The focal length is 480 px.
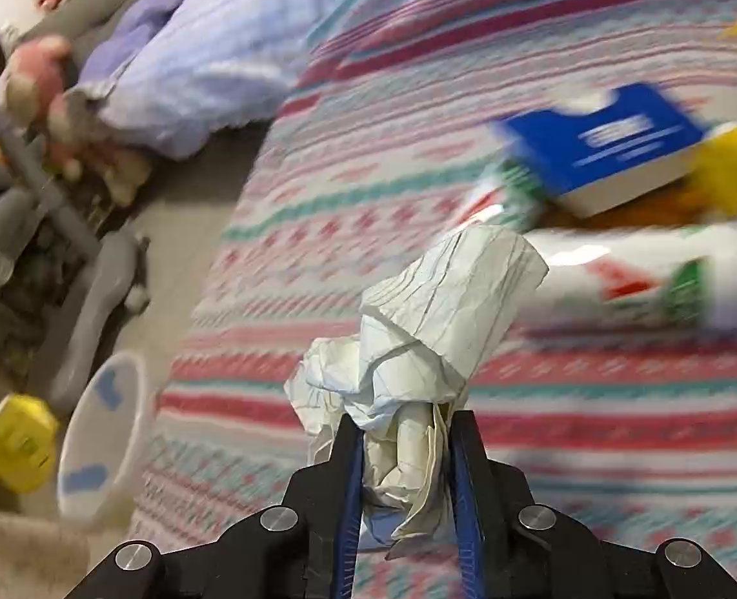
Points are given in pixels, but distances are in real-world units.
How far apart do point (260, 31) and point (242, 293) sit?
42.2cm

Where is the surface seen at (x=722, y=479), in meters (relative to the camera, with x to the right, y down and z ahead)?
(0.114, 0.060, 0.118)

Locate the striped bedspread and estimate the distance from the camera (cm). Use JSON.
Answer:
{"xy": [536, 24], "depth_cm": 29.6}

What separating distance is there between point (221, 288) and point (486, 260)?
297 millimetres

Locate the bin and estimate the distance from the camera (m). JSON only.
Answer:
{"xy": [100, 437], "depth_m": 0.459}

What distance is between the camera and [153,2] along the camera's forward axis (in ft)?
3.794

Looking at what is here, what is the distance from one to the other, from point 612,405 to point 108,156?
166.3cm

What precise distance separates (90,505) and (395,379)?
0.434 m

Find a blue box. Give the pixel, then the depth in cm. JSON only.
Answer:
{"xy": [607, 141], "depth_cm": 16.4}

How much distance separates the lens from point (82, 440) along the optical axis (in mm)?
438

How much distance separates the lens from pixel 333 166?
1.133ft

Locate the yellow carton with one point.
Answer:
[17,441]

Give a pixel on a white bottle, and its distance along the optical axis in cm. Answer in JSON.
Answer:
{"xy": [652, 283], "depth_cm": 13.8}

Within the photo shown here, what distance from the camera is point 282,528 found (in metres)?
0.065

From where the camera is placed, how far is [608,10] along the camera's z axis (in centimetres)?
26.0

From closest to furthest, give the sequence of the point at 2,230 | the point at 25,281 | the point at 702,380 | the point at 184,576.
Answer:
the point at 184,576, the point at 702,380, the point at 2,230, the point at 25,281

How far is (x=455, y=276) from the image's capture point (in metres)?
0.097

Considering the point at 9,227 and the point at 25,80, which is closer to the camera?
the point at 9,227

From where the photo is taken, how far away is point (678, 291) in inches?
5.25

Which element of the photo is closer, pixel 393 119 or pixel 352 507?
pixel 352 507

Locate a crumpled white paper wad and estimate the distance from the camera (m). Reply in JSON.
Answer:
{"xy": [420, 328], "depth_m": 0.096}

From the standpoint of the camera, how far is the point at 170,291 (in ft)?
3.810

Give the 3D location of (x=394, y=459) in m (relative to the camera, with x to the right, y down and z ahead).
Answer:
(0.005, 0.032, 0.094)
